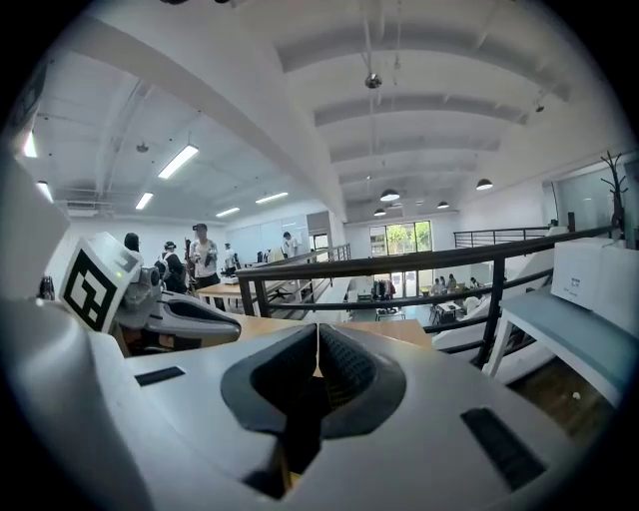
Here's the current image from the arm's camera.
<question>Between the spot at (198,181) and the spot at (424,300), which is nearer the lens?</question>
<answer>Pretty sure it's the spot at (424,300).</answer>
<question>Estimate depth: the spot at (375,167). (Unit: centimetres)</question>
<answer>436 centimetres, roughly.</answer>
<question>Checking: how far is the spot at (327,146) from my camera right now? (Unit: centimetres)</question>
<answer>About 353 centimetres from the camera.</answer>
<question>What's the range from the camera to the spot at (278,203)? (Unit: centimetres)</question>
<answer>547 centimetres from the camera.</answer>
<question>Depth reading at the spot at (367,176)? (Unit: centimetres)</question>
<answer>It's 476 centimetres away.</answer>
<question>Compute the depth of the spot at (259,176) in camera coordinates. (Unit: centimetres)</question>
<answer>Estimated at 428 centimetres.</answer>
